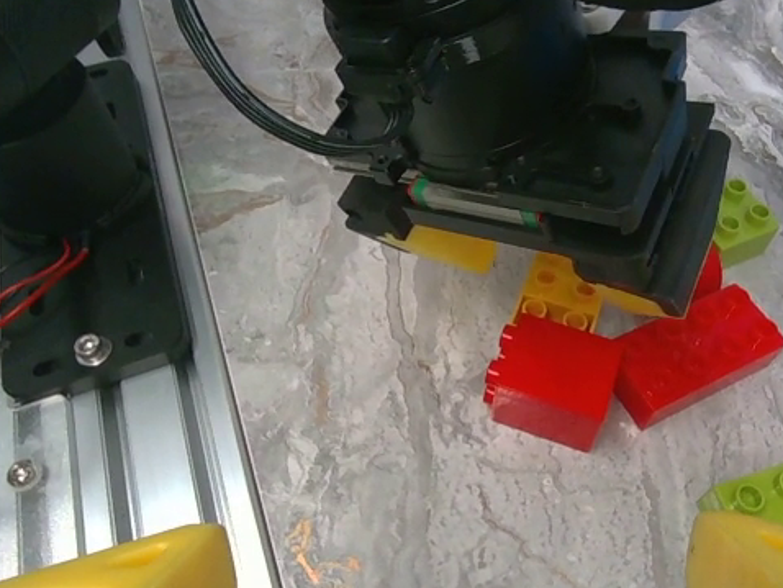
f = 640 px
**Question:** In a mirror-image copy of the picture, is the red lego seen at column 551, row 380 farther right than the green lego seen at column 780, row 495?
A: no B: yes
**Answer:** B

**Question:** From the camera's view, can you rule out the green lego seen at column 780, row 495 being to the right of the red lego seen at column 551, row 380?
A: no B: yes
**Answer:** A

